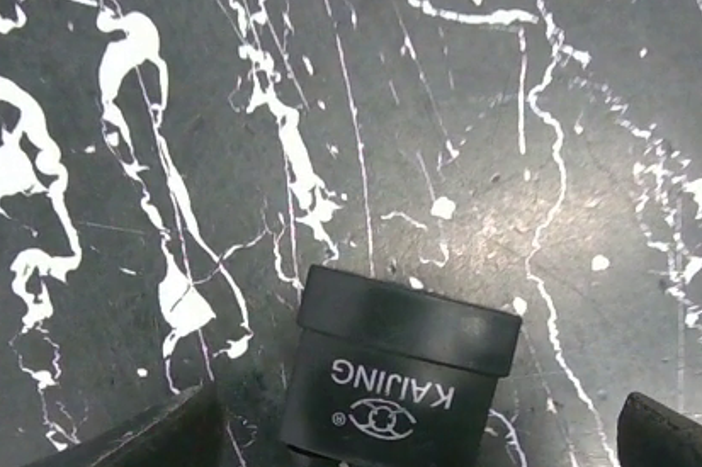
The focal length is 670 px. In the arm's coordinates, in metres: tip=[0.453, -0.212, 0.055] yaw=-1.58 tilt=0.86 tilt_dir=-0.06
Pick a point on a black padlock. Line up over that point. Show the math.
Black padlock: at (400, 365)
Spot straight below the gripper: (413, 394)
Offset right in the image ≈ -0.003 m
Offset up in the image ≈ 0.007 m
Image right, in the arm's axes = (cos(yaw), sin(yaw)) = (cos(-1.58), sin(-1.58)) = (-0.009, -1.000)
Image up, in the arm's axes = (-sin(yaw), cos(yaw)) = (1.000, -0.009)
Move = offset right · image right + offset up · image up = -0.003 · (-0.009, -1.000) + 0.007 · (1.000, -0.009) = (0.007, 0.003) m
New position = tip + move = (0.453, -0.212) + (0.007, 0.003) = (0.460, -0.209) m
Distance to move = √(0.007² + 0.003²) = 0.008 m
Lined up before moving (within 0.02 m)? 0.008 < 0.02, so yes
